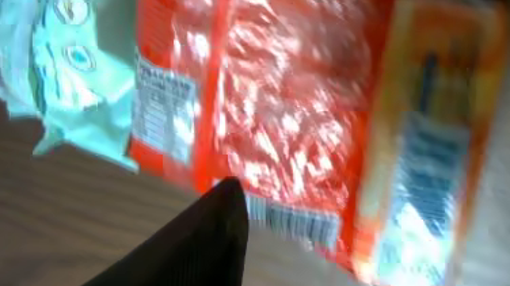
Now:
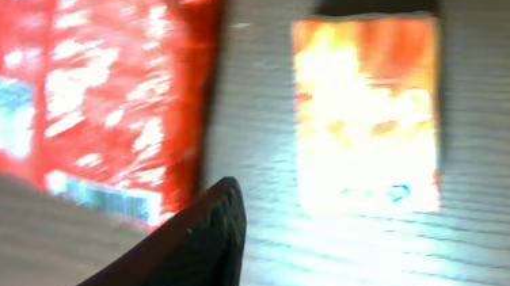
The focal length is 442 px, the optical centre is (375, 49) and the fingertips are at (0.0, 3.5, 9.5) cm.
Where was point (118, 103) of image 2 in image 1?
[298, 106]
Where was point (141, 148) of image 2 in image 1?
[322, 161]
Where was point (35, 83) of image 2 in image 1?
[200, 76]
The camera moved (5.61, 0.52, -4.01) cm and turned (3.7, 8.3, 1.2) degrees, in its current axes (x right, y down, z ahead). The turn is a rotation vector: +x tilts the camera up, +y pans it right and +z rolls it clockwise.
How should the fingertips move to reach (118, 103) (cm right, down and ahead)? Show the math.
Same point in image 1: (298, 106)
Lens distortion: small
Without the rotation = (298, 106) rotated by (-3.7, -8.3, -1.2) degrees = (230, 140)
Disparity in x = 230 - 118 = 112 px
Pixels from centre = 230 - 375 = -145 px
Depth = (focal length * move right - pixels from centre * move ahead) / disparity = (442 * 5.61 - (-145) * (-4.01)) / 112 = (2479.62 - 581.45) / 112 = 1898.17 / 112 = 16.9 cm
Right of the camera = (x - centre x) * depth / focal length = (118 - 375) * 16.9 / 442 = -9.8 cm
Down from the camera = (y - centre y) * depth / focal length = (103 - 49) * 16.9 / 442 = 2.1 cm
Offset = (right, down, depth) - fingertips = (-9.8, 2.1, 16.9) - (0.0, 3.5, 9.5) = (-9.8, -1.4, 7.4) cm
Would closing now pinch that exact spot? no
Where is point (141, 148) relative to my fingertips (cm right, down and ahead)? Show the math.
Same point in image 1: (322, 161)
Lens distortion: small
Without the rotation = (322, 161) rotated by (-3.7, -8.3, -1.2) degrees = (257, 197)
Disparity in x = 257 - 141 = 116 px
Pixels from centre = 257 - 375 = -118 px
Depth = (focal length * move right - pixels from centre * move ahead) / disparity = (442 * 5.61 - (-118) * (-4.01)) / 116 = (2479.62 - 473.18) / 116 = 2006.44 / 116 = 17.3 cm
Right of the camera = (x - centre x) * depth / focal length = (141 - 375) * 17.3 / 442 = -9.2 cm
Down from the camera = (y - centre y) * depth / focal length = (148 - 49) * 17.3 / 442 = 3.9 cm
Offset = (right, down, depth) - fingertips = (-9.2, 3.9, 17.3) - (0.0, 3.5, 9.5) = (-9.2, 0.4, 7.8) cm
Would closing now pinch that exact spot? no
